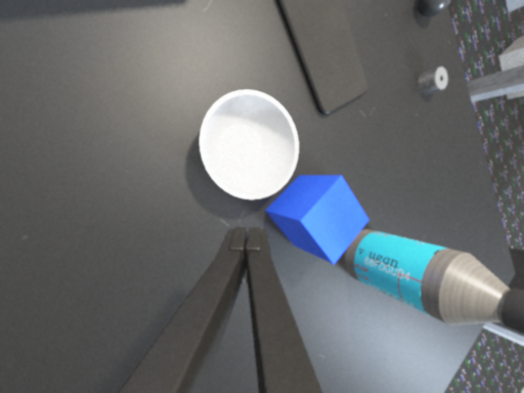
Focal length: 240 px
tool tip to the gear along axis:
9 inches.
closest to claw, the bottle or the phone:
The bottle.
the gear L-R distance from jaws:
Right by 9 inches.
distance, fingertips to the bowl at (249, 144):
5 inches.
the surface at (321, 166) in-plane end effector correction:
Right by 3 inches, up by 0 inches.
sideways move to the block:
Right by 2 inches.
